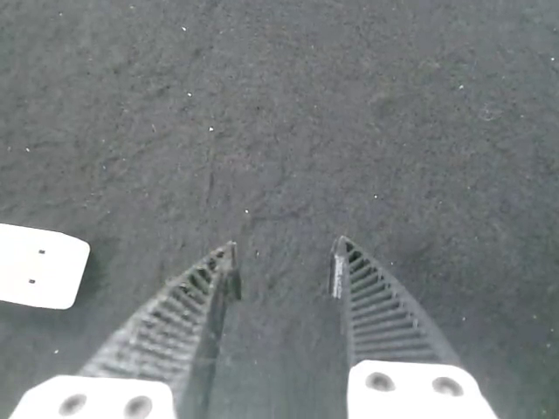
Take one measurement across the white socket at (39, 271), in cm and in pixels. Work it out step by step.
Real size ≈ 2.9 cm
Opposite edges: (34, 307), (46, 231)
Size in pixels = √((46 - 34)² + (307 - 231)²) = 77 px
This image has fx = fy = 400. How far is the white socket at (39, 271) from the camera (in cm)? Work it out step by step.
Depth = focal length · real size / size in pixels = 400 · 2.9 / 77 = 15.1 cm
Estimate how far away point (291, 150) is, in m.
0.185
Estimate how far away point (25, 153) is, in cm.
19.5
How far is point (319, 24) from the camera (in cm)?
20.5
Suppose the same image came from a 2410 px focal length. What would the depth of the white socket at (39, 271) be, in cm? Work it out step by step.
Depth = focal length · real size / size in pixels = 2410 · 2.9 / 77 = 90.8 cm
